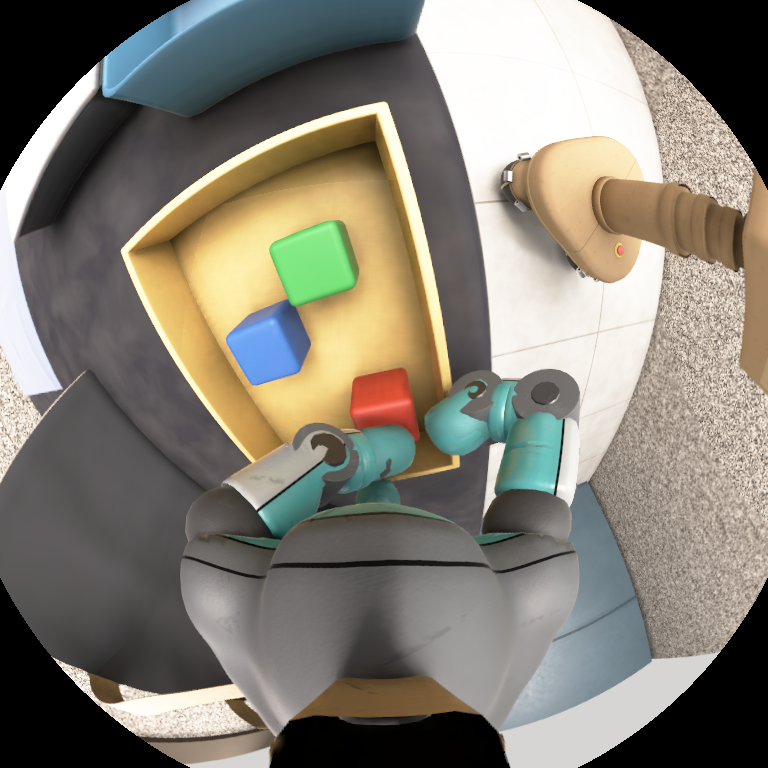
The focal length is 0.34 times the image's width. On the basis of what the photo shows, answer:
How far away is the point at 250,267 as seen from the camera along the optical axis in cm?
9.5

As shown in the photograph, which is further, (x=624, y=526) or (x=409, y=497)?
(x=624, y=526)

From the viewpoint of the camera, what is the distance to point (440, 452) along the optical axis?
0.140 meters

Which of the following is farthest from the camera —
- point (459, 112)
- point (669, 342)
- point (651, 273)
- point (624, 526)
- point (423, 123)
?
point (624, 526)

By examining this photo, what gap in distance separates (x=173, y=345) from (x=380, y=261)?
95mm

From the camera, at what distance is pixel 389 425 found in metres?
0.110

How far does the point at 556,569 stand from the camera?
0.034 meters

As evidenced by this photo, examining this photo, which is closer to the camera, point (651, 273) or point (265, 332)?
point (265, 332)

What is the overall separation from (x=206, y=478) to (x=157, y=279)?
0.202 metres

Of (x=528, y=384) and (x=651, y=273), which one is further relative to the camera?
(x=651, y=273)

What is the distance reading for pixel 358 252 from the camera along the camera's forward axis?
95 millimetres

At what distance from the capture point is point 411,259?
8.8 cm

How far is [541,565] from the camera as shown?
3.5 centimetres

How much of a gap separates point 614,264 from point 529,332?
18.32 inches

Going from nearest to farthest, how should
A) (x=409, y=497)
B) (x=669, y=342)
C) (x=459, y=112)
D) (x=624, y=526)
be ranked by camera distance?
(x=409, y=497) < (x=459, y=112) < (x=669, y=342) < (x=624, y=526)

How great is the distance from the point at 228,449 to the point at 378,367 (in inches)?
5.50

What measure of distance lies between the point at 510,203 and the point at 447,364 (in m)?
0.896

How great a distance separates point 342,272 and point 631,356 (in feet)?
5.642

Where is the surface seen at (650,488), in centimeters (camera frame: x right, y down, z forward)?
(181.2, 71.1, 98.1)

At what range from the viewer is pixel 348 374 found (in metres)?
0.130

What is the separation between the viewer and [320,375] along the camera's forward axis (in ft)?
0.427

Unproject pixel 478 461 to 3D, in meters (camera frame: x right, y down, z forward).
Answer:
(0.075, 0.061, 0.189)

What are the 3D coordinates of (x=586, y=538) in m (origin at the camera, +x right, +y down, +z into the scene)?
(1.691, 1.291, 1.420)
